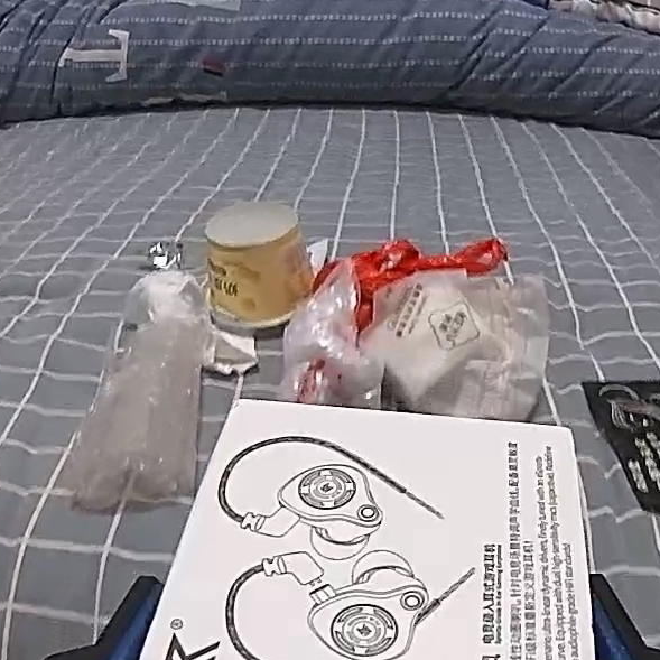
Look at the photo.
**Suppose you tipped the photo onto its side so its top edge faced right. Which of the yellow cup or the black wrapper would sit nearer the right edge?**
the yellow cup

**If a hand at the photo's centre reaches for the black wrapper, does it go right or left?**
right

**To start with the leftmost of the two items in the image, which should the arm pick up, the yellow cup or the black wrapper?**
the yellow cup

